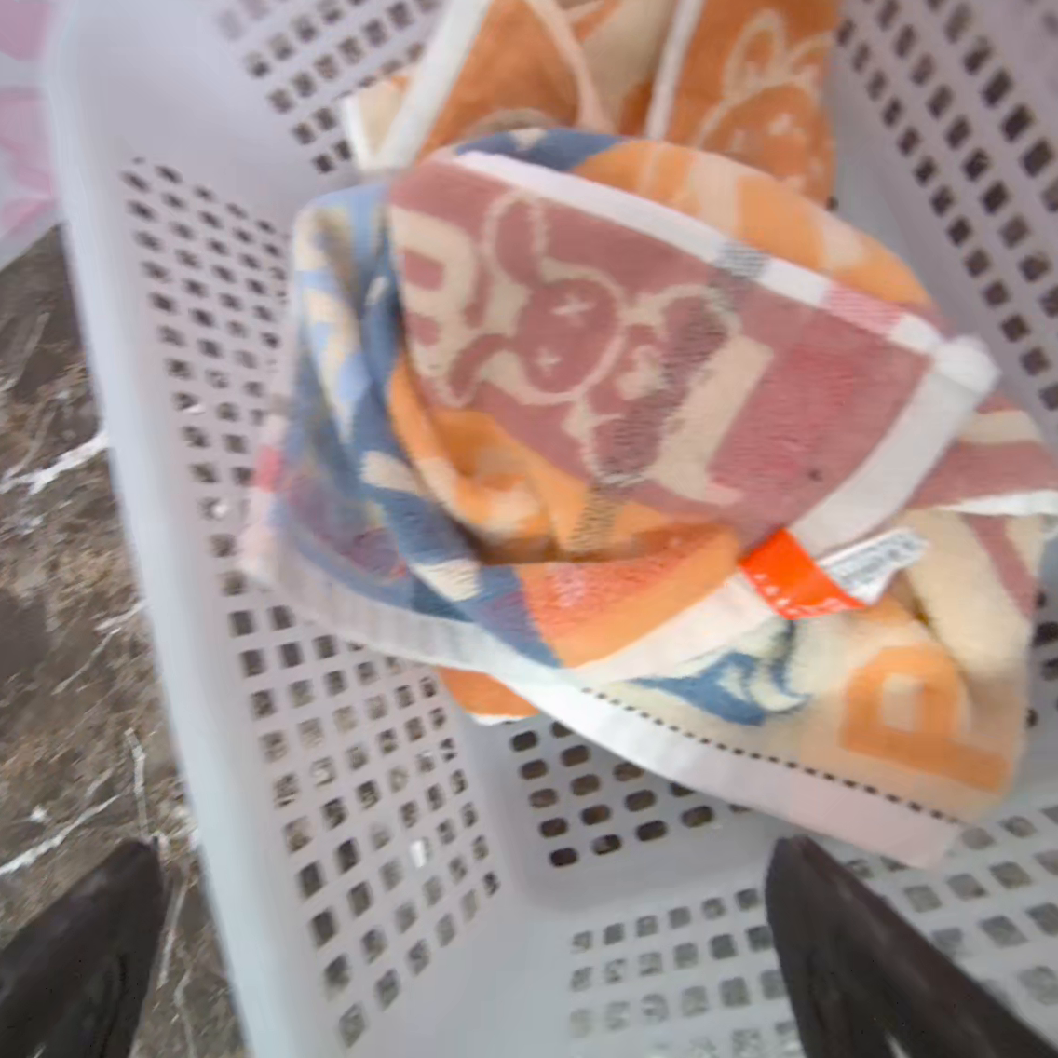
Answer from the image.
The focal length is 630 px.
Give your best guess for how wide the cloth @ (617, 373) is.
(a) 23 inches
(b) 15 inches
(c) 9 inches
=> (c)
Taking depth into account, what's the distance between the cloth @ (617, 373) and the white basket @ (481, 902)?
(a) 1 inch
(b) 2 inches
(c) 6 inches
(d) 3 inches
=> (c)
